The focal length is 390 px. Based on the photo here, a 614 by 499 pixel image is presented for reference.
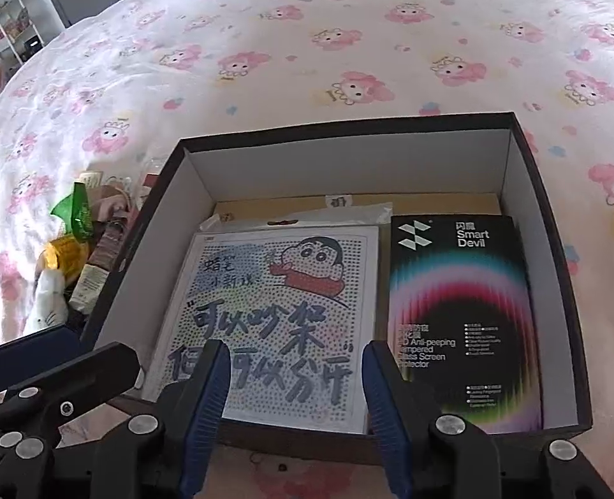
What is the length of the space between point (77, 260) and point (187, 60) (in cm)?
42.5

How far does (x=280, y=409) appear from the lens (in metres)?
0.24

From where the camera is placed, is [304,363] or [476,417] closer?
[476,417]

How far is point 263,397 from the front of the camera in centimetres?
24.6

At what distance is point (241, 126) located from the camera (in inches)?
18.73

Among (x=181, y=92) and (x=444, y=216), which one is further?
(x=181, y=92)

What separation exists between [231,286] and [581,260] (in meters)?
0.30

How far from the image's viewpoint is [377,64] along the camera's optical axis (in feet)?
1.69

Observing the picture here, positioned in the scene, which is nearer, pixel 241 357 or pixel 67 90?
pixel 241 357

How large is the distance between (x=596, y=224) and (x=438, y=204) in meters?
0.16

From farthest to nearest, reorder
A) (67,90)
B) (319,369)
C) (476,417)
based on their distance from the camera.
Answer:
(67,90) > (319,369) > (476,417)

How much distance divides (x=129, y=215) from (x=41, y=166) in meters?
0.28

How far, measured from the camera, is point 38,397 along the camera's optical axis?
8.7cm

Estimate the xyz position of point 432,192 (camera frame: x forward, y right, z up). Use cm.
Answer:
(34.5, 11.6, 5.2)

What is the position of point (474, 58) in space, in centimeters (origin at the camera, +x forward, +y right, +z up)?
(48.9, 24.9, 28.0)

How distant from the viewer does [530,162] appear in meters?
0.24

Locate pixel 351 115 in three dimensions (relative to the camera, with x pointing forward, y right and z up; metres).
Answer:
(0.449, 0.054, 0.162)

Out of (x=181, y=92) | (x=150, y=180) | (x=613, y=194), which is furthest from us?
(x=181, y=92)

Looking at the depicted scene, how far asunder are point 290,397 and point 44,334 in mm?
158

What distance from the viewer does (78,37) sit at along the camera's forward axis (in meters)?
0.91

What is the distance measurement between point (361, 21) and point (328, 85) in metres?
0.22

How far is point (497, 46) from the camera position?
0.50 m

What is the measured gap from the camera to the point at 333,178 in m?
0.35
